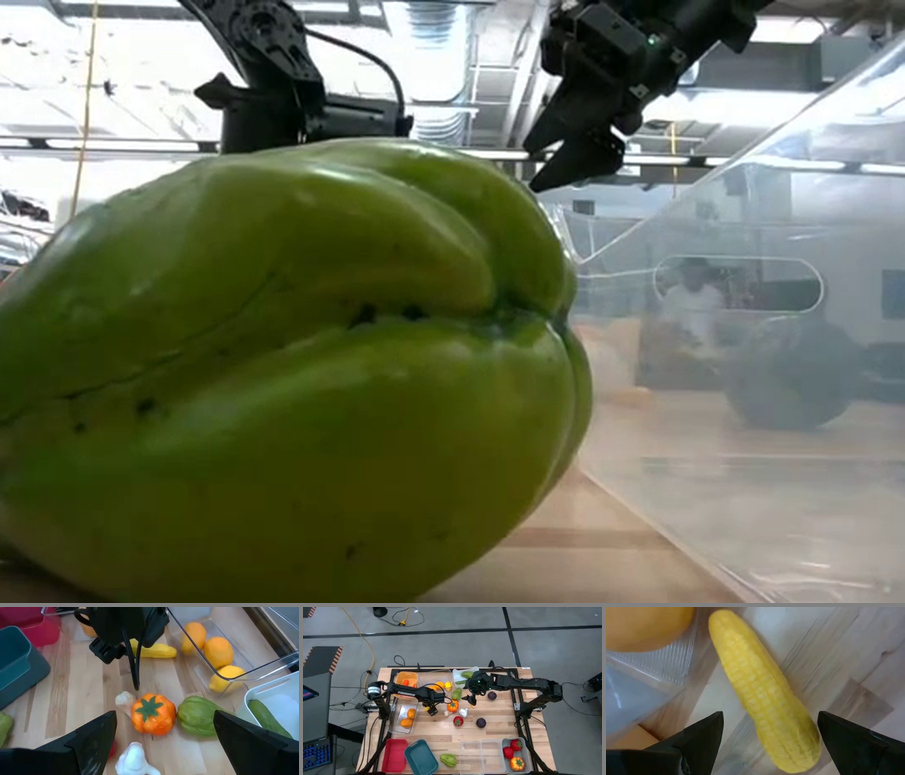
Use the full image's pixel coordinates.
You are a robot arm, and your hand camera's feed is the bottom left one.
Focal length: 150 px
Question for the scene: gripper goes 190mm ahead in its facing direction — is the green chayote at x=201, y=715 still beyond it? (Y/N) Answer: N
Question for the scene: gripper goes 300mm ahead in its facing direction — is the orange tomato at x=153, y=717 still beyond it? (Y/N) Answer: N
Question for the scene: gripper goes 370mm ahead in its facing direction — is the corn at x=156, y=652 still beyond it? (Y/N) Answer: N
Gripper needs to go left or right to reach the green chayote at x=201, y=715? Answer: right
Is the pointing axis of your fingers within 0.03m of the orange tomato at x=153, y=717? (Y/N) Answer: N
